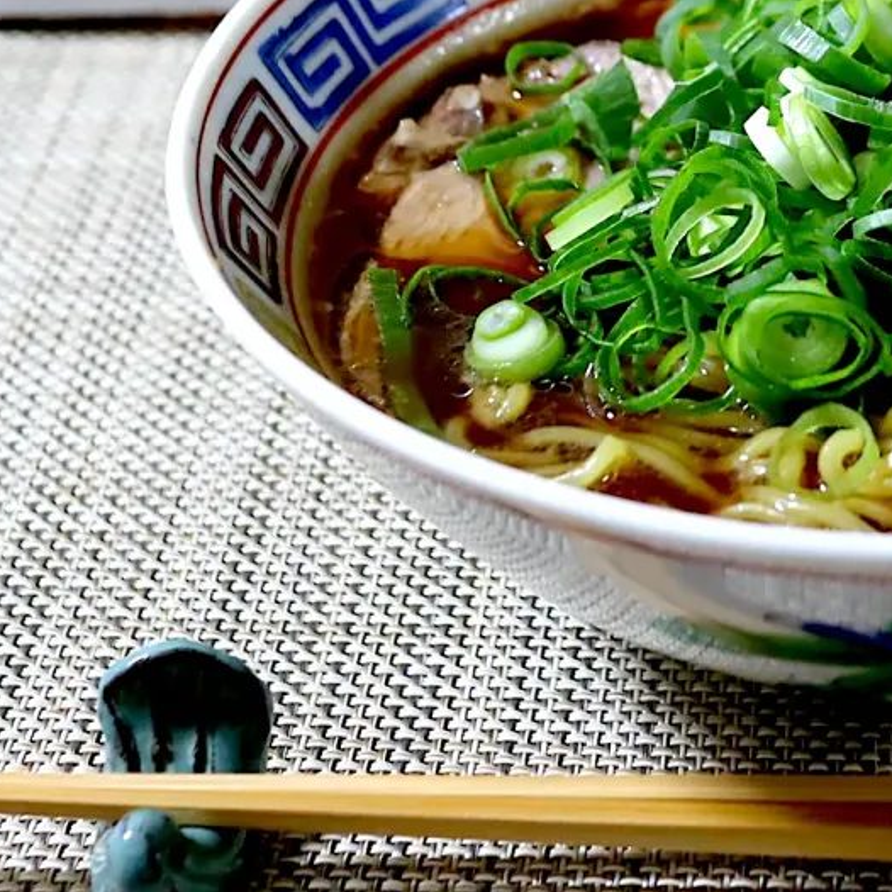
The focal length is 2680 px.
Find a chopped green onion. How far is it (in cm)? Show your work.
Pixel: (397, 350)
Opposite edges: (377, 265), (416, 428)
Span in pixels = sqrt((416 - 377)^2 + (428 - 265)^2) = 168 px
Physical span ≈ 2.2 cm
Distance = focal length * physical span / span in pixels = 2680 * 2.2 / 168 = 35.1 cm
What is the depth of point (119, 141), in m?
0.452
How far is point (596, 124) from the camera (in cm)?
37.3
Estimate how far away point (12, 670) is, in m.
0.349
